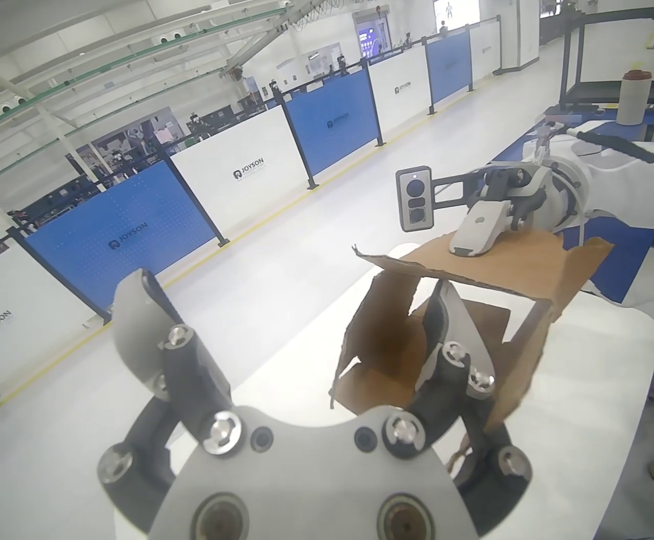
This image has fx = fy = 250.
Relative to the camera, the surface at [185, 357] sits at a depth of 0.071 m.
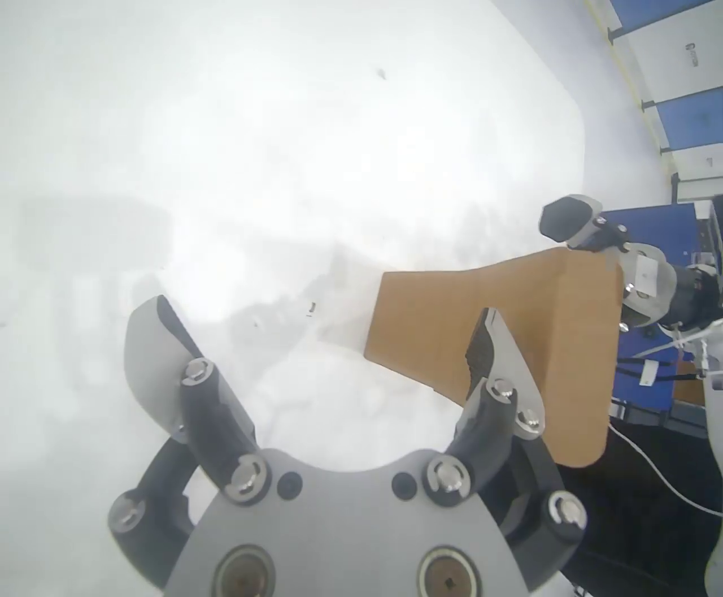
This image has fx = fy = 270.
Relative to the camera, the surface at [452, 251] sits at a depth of 0.290 m.
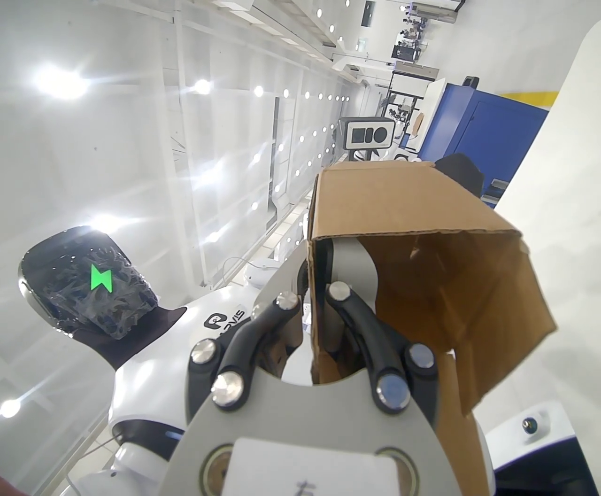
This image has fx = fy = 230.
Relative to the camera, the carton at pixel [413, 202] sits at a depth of 0.107 m.
